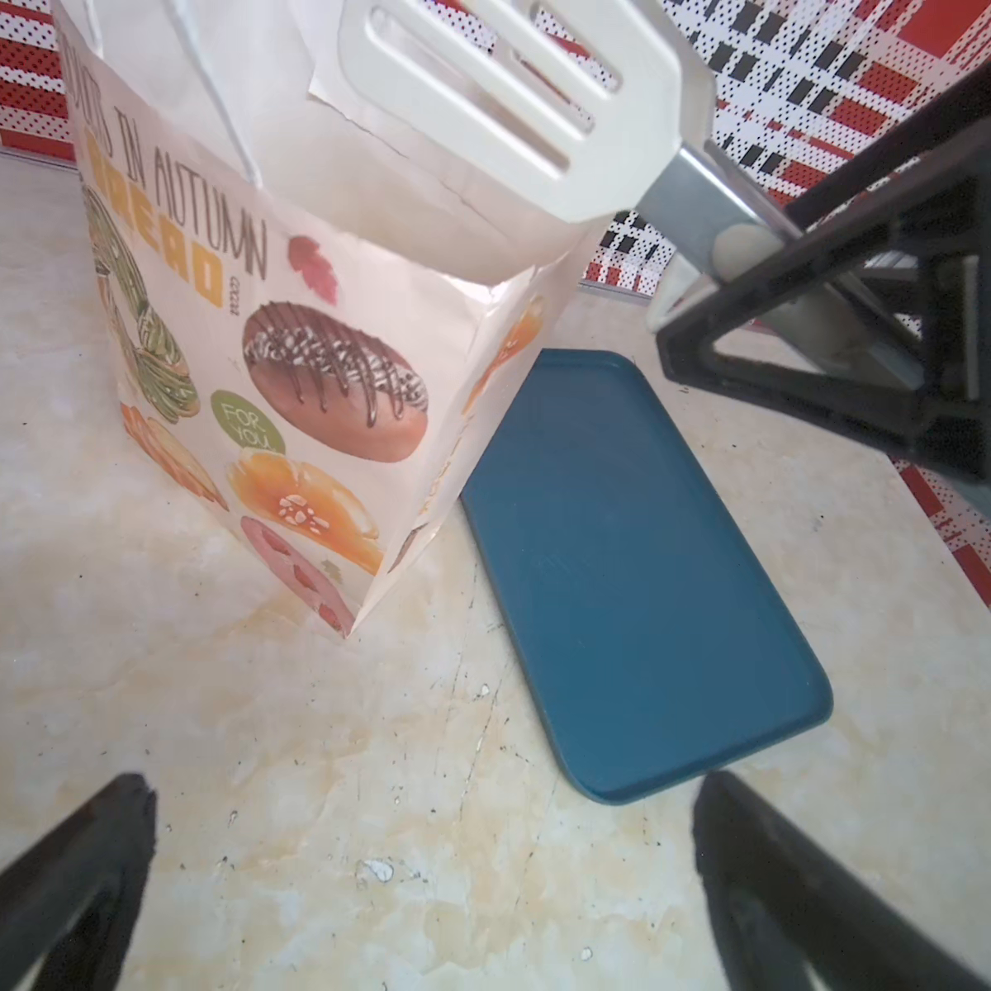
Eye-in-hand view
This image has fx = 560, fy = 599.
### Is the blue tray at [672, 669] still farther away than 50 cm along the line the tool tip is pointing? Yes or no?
No

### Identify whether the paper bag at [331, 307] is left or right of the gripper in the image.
Looks like left.

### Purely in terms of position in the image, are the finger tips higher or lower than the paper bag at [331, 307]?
The finger tips are lower in the image.

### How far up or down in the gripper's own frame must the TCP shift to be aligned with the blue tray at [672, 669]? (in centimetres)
Shift 21.8 cm down.

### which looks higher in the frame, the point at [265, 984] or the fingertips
The fingertips are higher in the frame.

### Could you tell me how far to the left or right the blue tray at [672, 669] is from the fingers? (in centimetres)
About 19.3 cm to the right, I think.

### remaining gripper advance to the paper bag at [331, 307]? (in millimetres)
Close to 123 mm.

